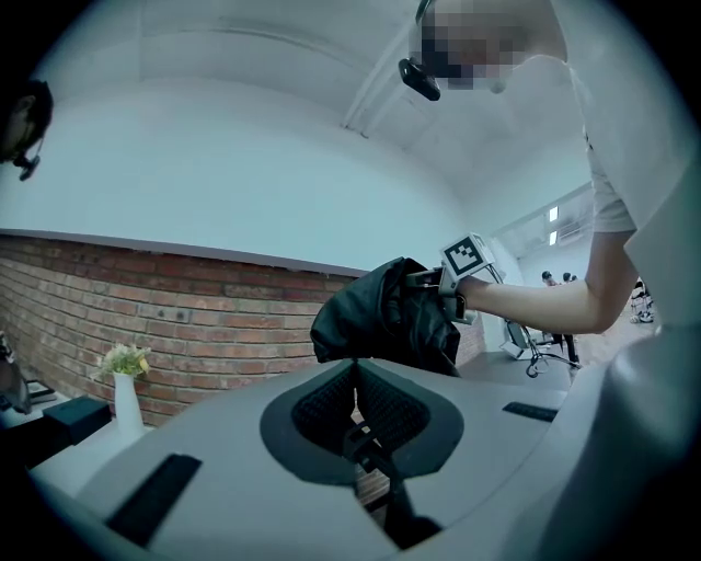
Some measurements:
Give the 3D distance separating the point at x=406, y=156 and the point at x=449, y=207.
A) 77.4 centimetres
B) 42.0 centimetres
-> A
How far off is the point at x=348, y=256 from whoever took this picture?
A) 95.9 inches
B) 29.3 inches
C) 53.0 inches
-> B
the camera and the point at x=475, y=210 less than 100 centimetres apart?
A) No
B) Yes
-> A
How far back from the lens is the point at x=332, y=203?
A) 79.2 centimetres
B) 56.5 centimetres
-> A
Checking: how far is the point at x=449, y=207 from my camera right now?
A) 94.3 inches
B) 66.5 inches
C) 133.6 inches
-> B
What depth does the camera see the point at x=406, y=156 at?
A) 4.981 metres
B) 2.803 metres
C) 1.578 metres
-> C
